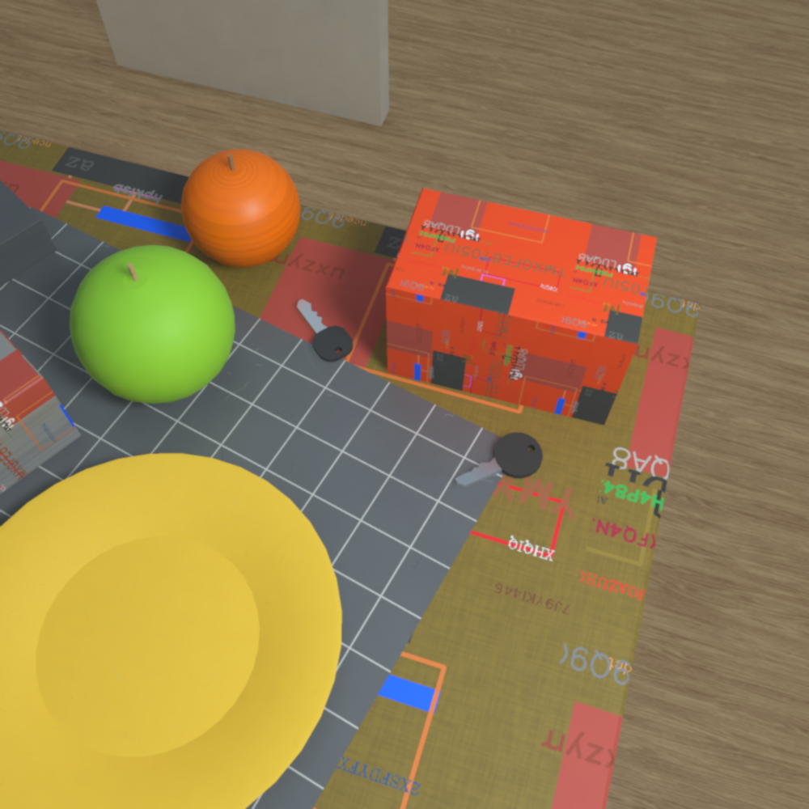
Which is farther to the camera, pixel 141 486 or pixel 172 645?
pixel 141 486

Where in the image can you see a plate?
[160, 637]

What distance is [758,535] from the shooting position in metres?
1.378

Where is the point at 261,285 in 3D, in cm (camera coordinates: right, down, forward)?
(-8.3, -6.9, 51.8)

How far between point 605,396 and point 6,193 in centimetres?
36.0

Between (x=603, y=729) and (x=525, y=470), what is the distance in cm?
12.8

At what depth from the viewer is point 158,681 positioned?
398 mm

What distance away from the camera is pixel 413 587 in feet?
1.394

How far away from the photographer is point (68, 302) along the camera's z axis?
1.671 ft

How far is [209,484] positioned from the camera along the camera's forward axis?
1.431 feet

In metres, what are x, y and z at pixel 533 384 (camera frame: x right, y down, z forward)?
(0.067, -0.010, 0.456)

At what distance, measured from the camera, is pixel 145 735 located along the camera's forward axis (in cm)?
38.6

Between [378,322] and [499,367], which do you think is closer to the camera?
[499,367]

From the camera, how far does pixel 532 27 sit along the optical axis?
1.992 m

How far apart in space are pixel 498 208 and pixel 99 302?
20.0 centimetres

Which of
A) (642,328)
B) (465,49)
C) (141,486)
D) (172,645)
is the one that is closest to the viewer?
(172,645)

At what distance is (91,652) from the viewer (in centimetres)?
40.4

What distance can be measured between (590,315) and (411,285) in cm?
8.5
